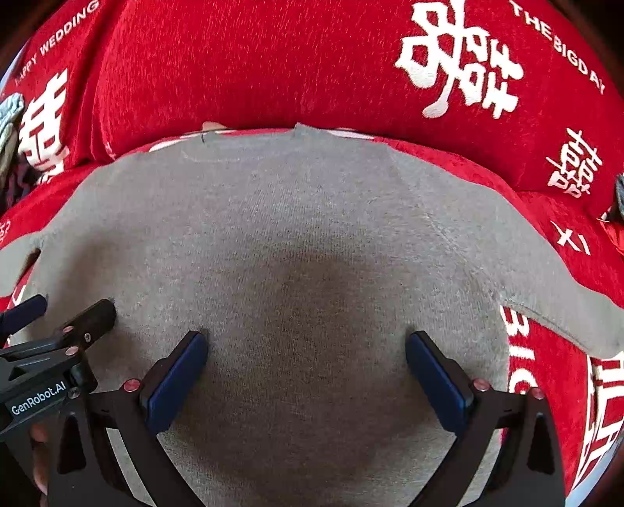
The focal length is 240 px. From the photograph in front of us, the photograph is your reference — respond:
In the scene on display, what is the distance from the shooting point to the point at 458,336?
0.344 feet

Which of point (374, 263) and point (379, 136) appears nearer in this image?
point (374, 263)

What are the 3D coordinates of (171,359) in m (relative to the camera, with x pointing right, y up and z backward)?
(-0.054, -0.037, -0.080)

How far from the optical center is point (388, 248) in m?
0.142

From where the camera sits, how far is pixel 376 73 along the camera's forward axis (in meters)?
0.195

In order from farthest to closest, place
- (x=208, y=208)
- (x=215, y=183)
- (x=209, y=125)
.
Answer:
(x=209, y=125) > (x=215, y=183) > (x=208, y=208)

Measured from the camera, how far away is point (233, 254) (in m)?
0.139

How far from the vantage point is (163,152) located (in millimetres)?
239

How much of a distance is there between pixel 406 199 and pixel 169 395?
0.635 ft

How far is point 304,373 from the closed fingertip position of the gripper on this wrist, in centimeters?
3.2

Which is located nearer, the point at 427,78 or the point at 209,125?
the point at 427,78

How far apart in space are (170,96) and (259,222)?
265mm

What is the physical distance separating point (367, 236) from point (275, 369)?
0.096 metres

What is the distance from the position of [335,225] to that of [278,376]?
9.8cm

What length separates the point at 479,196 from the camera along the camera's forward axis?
0.596 ft

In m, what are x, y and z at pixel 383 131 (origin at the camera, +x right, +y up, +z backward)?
(0.101, 0.178, -0.270)

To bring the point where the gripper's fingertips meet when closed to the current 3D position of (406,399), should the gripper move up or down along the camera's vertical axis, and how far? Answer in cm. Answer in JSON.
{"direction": "down", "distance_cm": 2.5}

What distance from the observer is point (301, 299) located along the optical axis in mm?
121

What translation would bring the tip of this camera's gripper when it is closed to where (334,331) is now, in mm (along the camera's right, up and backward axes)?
(12, 5, 18)

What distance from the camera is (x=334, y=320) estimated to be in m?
0.115

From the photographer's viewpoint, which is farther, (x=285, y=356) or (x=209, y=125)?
(x=209, y=125)

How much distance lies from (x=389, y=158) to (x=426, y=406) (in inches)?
8.39

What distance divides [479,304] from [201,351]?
15.0 centimetres

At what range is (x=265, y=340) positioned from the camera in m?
0.108

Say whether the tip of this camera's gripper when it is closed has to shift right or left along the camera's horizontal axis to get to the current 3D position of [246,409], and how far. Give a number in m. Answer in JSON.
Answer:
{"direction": "left", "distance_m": 0.028}

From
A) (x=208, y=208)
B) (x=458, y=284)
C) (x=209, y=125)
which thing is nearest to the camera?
(x=458, y=284)

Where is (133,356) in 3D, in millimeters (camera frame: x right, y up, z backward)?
(-95, -50, -99)
